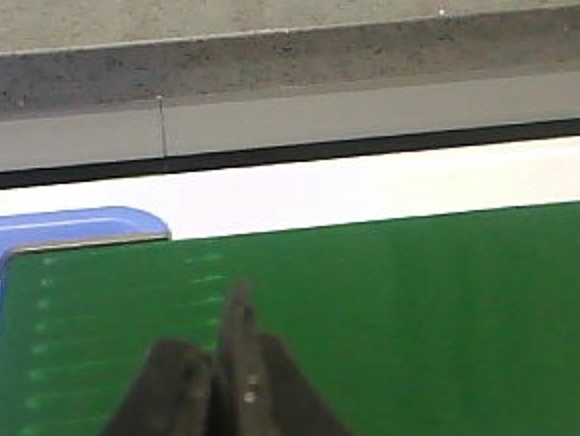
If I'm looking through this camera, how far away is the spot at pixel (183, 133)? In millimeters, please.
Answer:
620 millimeters
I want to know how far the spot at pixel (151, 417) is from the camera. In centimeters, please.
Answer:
9.1 centimeters
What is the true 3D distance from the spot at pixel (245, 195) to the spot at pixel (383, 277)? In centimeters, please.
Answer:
19.6 centimeters
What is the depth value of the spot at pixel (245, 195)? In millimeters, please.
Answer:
610 millimeters
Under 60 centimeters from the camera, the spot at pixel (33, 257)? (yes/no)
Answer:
Yes
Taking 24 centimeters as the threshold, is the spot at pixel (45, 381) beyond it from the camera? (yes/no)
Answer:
Yes
